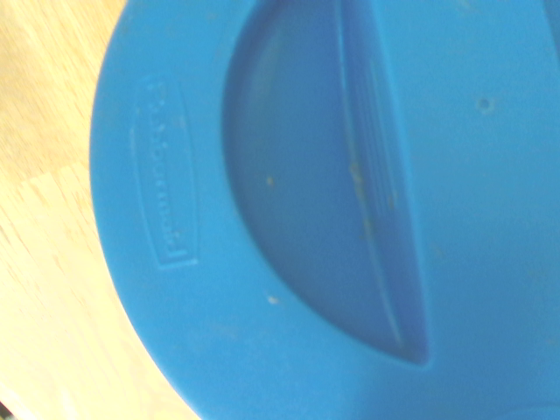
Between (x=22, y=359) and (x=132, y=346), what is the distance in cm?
8.1

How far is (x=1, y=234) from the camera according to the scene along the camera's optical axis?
13.27 inches

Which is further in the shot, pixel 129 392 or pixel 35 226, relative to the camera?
pixel 129 392

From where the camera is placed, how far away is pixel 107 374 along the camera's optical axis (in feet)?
1.386

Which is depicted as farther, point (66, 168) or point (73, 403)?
point (73, 403)

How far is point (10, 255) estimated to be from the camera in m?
0.346

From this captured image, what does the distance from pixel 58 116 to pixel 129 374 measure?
223 mm

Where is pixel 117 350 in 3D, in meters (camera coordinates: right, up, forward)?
(-0.125, -0.111, 0.409)

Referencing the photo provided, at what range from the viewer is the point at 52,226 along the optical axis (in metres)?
0.340

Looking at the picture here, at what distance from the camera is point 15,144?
12.06 inches

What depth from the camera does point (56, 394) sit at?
0.429 meters

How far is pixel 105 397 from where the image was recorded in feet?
1.436

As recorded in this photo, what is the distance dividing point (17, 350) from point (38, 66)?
22.2 cm

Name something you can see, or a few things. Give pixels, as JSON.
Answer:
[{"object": "blue lid", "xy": [289, 219]}]

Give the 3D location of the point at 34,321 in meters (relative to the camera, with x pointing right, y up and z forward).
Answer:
(-0.176, -0.083, 0.382)

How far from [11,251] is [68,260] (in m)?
0.035

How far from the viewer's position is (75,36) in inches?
11.02

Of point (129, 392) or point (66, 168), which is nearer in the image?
point (66, 168)
